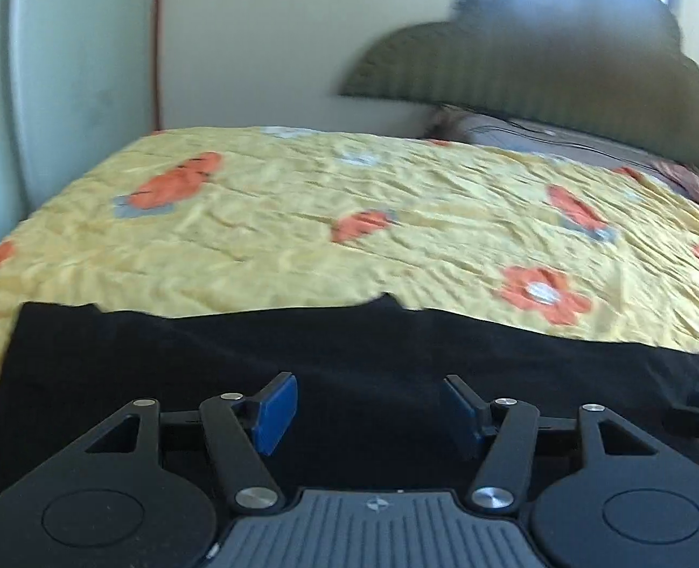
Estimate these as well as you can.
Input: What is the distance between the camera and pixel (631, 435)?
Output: approximately 7.0 centimeters
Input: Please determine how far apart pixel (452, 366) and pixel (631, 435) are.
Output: approximately 19.5 centimeters
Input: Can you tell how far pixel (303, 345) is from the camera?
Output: approximately 25.8 centimeters
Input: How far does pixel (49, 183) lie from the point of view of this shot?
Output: approximately 79.6 centimeters
